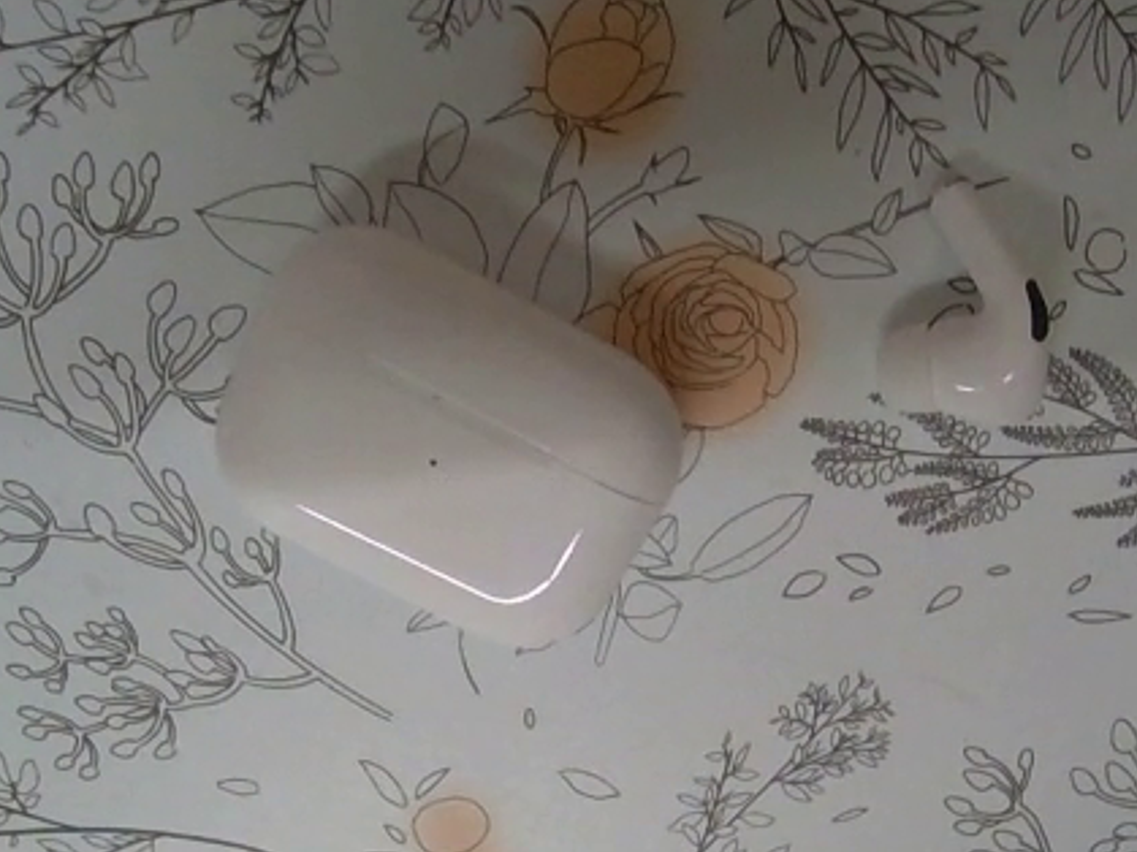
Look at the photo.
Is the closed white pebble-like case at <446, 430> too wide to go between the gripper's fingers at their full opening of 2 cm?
Yes.
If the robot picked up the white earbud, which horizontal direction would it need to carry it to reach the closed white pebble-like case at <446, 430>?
Left.
